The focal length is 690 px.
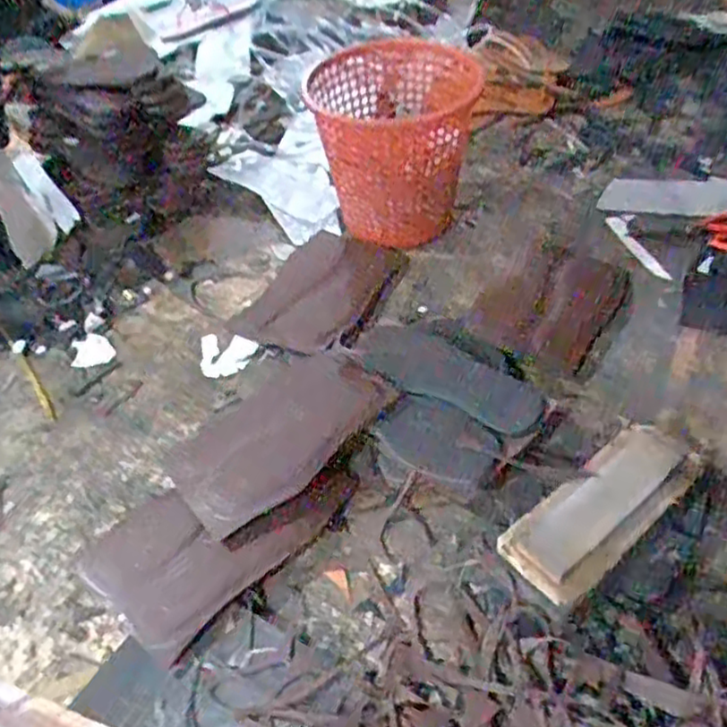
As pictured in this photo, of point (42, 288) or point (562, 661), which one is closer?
point (562, 661)

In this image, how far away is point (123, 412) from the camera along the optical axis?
870 millimetres

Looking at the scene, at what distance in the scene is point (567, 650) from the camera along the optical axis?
0.600m

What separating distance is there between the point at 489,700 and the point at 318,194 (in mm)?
858

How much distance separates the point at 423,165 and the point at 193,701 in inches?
27.60

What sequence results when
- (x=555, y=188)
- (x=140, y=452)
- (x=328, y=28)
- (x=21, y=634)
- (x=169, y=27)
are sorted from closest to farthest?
1. (x=21, y=634)
2. (x=140, y=452)
3. (x=555, y=188)
4. (x=328, y=28)
5. (x=169, y=27)

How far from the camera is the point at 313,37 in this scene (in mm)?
1529

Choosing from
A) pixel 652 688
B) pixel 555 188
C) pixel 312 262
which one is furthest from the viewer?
pixel 555 188

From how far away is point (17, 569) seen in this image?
0.714m

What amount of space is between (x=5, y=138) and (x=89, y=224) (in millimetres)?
165

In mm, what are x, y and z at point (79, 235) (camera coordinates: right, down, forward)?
(-457, -206, 1102)

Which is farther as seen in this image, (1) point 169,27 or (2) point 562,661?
(1) point 169,27

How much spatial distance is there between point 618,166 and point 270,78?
2.490 ft

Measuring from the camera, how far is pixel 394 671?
612mm

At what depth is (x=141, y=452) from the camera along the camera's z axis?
816 mm

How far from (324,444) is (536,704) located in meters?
0.348

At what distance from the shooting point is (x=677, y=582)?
0.639 meters

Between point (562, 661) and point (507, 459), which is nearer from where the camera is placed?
point (562, 661)

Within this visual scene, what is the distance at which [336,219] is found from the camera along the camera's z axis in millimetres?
1145

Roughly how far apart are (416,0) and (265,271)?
1034mm

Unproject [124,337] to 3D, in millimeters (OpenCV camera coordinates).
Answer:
(-336, -37, 962)

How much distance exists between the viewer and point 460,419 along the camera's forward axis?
74.8 cm

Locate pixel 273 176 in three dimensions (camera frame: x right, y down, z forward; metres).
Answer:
(-0.167, -0.346, 1.271)
